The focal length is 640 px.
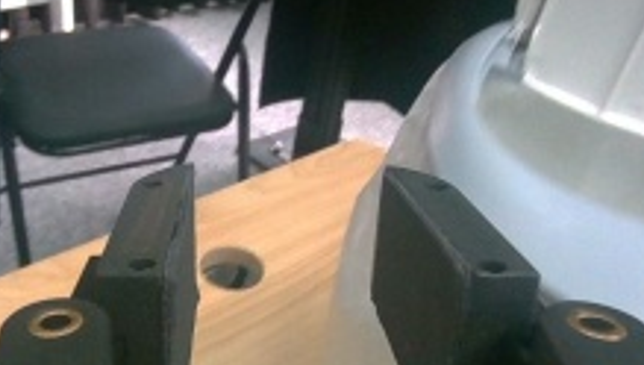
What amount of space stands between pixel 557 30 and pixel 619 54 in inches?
0.98

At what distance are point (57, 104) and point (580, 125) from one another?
84.5cm

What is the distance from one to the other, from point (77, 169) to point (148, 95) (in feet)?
1.878

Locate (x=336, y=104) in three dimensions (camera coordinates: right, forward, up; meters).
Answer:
(0.030, 1.597, 0.190)

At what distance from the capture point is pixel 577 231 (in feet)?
0.521

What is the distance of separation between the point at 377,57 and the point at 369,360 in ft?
4.739

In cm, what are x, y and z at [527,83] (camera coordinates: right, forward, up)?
(8.3, 27.9, 4.0)

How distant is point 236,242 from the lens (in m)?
0.516

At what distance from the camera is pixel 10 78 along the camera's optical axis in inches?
38.72

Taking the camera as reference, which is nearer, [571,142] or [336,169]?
[571,142]

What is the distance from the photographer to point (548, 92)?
280 mm

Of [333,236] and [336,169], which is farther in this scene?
[336,169]

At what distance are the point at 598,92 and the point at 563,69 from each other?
17 millimetres

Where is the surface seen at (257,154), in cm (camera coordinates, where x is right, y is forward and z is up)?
(-17.4, 166.9, 7.2)

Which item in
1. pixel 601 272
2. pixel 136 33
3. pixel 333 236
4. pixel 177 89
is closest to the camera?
pixel 601 272

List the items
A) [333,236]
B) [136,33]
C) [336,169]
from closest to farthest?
[333,236], [336,169], [136,33]

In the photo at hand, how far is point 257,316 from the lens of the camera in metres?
0.454

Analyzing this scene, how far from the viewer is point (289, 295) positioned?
18.78 inches

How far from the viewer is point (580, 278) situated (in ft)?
0.489

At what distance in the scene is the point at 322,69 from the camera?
5.067 feet

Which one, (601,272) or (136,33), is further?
(136,33)

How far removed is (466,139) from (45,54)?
104.4 centimetres

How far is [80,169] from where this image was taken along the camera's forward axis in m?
1.485
